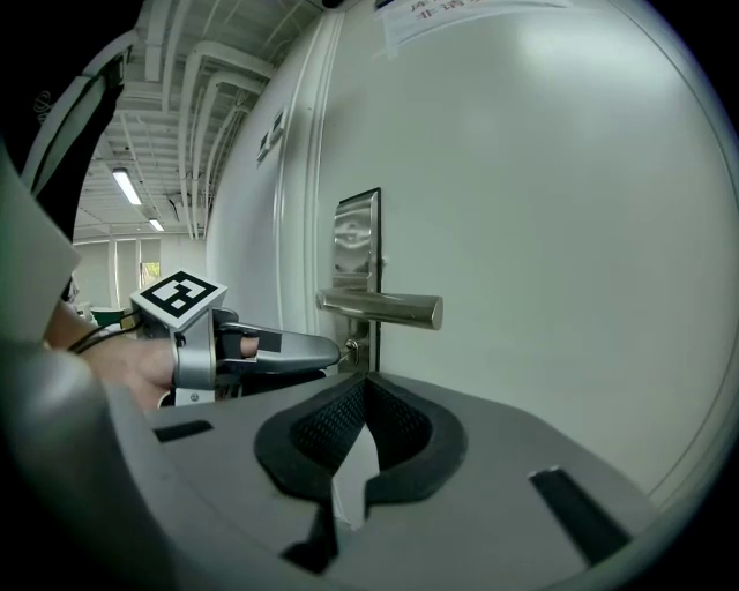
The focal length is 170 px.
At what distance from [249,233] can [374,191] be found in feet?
1.77

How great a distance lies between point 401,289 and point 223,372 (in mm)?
177

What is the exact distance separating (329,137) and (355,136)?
68mm

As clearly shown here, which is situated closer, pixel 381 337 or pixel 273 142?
pixel 381 337

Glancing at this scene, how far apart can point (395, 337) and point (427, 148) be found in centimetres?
20.4

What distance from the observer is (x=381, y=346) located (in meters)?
0.20

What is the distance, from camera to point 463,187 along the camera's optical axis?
0.424ft

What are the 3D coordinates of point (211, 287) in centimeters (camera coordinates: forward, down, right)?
(12.4, -0.2, -14.1)

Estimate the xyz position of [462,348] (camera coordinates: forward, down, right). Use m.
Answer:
(0.144, 0.053, 0.084)

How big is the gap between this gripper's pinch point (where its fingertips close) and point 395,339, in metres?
0.09

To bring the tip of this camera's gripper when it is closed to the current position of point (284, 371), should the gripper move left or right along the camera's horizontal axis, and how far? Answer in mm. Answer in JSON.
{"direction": "left", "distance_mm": 66}

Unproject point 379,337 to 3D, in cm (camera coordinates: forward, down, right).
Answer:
(20.1, 5.6, 1.1)

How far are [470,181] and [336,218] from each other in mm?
167

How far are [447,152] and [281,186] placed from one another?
303mm

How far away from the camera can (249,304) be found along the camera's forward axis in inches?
22.28

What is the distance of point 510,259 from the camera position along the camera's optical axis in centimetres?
11.3

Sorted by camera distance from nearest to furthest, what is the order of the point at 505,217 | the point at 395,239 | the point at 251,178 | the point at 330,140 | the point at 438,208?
the point at 505,217 < the point at 438,208 < the point at 395,239 < the point at 330,140 < the point at 251,178

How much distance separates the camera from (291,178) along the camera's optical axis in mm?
278

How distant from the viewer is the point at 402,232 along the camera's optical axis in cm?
17.3

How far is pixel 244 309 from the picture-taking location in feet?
2.10

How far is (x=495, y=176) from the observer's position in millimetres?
110

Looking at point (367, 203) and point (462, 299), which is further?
point (367, 203)

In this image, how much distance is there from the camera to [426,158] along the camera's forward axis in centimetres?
14.5

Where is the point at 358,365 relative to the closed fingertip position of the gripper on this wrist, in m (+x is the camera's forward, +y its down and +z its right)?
(0.109, 0.044, -0.007)

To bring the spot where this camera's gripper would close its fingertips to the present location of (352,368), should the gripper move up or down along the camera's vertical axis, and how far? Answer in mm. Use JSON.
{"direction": "down", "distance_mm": 53}

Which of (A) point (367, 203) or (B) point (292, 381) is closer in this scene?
(B) point (292, 381)

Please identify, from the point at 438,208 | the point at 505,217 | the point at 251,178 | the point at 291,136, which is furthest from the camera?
the point at 251,178
